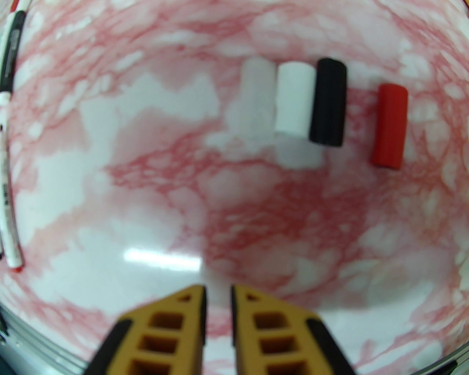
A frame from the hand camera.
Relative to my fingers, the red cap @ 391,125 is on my right.
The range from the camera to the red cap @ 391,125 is 8.4 cm.
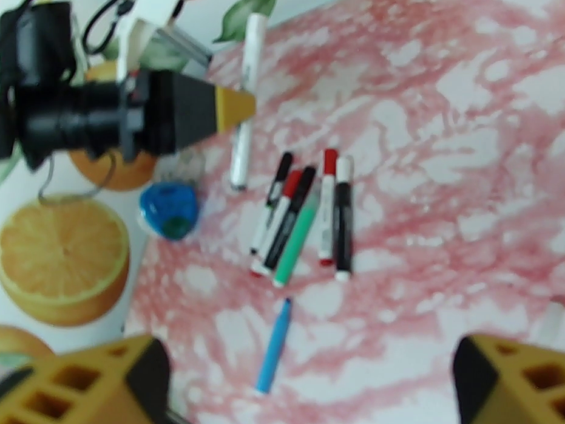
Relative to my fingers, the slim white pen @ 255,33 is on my left.
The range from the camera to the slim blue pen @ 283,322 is 42.8 cm.
